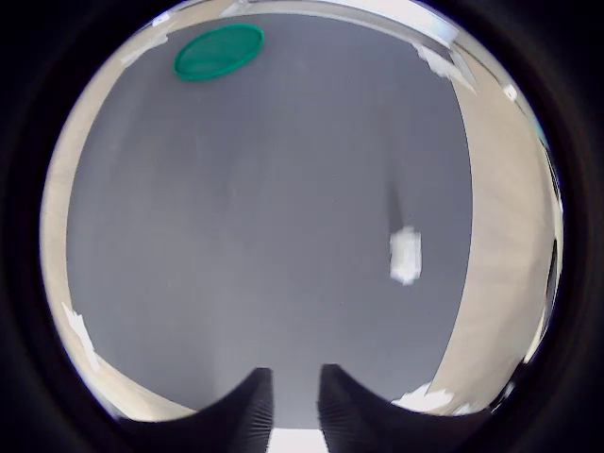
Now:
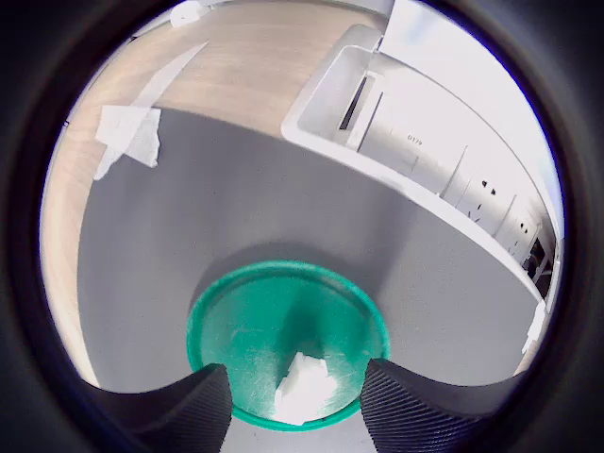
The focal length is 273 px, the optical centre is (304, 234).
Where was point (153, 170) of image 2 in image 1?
[166, 43]
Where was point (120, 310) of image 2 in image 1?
[133, 88]
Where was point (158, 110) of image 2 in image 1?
[165, 35]
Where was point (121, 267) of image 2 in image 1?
[142, 71]
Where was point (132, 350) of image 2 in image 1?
[130, 102]
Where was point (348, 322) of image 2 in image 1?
[240, 34]
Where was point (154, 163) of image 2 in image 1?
[166, 42]
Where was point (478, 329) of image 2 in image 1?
[321, 33]
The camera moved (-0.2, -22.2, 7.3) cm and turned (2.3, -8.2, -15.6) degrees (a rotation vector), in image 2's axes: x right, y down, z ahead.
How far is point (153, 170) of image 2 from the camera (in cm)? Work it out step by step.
Same point in image 1: (166, 43)
Lens distortion: too large to triangulate
Estimated depth ≈ 10.4 cm
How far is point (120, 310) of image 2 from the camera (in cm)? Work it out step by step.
Same point in image 1: (133, 88)
Lens distortion: too large to triangulate
Estimated depth ≈ 10.1 cm
